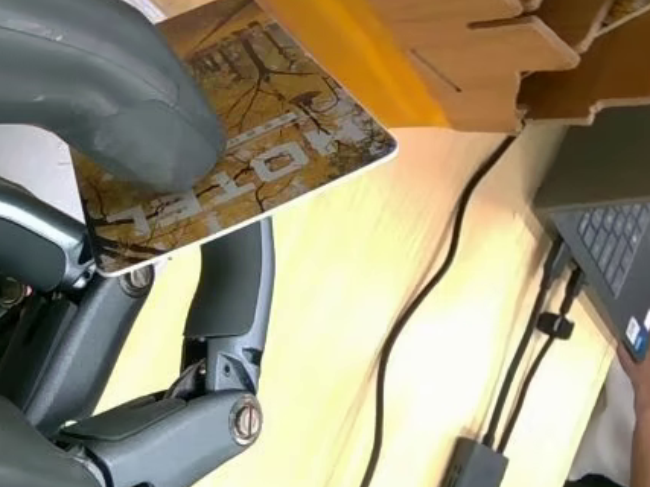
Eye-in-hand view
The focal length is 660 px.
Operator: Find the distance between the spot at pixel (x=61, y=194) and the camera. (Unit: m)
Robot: 0.230
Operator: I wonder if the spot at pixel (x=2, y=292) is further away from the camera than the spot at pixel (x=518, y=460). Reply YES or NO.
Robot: NO
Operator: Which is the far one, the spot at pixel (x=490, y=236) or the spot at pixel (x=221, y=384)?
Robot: spot at pixel (x=490, y=236)
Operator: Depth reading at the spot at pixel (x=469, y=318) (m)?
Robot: 0.442
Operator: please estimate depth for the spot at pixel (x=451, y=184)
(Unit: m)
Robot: 0.408
